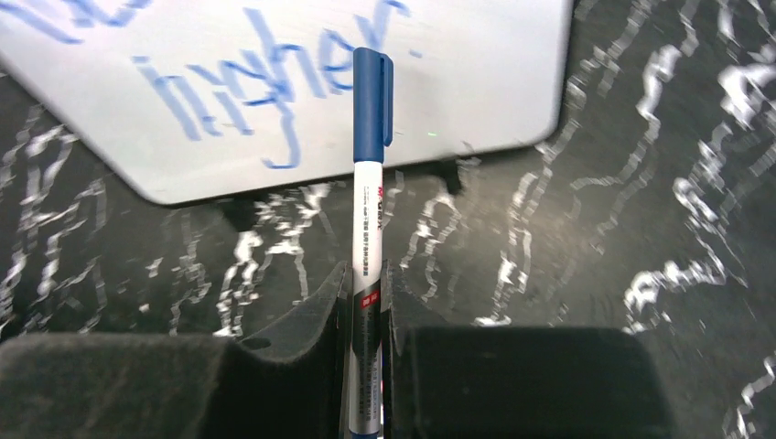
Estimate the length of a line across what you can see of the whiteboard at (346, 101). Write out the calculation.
Real size ~ 29.6 cm
Edges: (43, 101), (559, 101)
Size in pixels = 559 - 43 = 516 px
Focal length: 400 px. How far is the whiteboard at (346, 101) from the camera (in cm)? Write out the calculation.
Depth = focal length * real size / size in pixels = 400 * 29.6 / 516 = 22.9 cm
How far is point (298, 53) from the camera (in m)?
0.20
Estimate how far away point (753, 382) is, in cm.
25.4
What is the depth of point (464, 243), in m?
0.29
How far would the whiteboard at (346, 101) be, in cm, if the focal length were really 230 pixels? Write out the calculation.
Depth = focal length * real size / size in pixels = 230 * 29.6 / 516 = 13.2 cm
